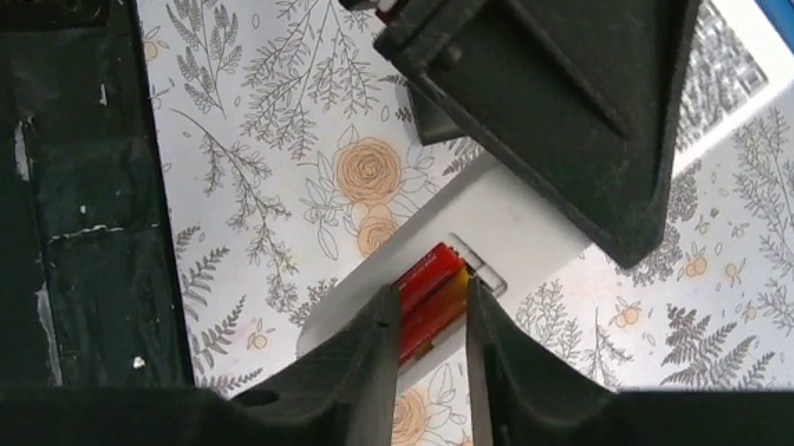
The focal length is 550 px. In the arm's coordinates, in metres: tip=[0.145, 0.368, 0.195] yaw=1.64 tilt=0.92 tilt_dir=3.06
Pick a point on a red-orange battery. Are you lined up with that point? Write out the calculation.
Red-orange battery: pixel (442, 262)
Where the gripper would land if lowered straight down: (432, 295)
Offset right in the image: about 0.003 m
Offset up in the image: about 0.009 m
Image right, in the arm's axes = (cos(yaw), sin(yaw)) = (cos(1.64), sin(1.64)) = (-0.069, 0.998)
Image up, in the arm's axes = (-sin(yaw), cos(yaw)) = (-0.998, -0.069)
Move = offset right * image right + offset up * image up = 0.003 * (-0.069, 0.998) + 0.009 * (-0.998, -0.069) = (-0.009, 0.002) m
New position = tip + move = (0.145, 0.368) + (-0.009, 0.002) = (0.136, 0.370) m
Distance to move = sqrt((-0.009)^2 + 0.002^2) = 0.009 m
Lined up (within 0.02 m)? 0.009 < 0.02, so yes
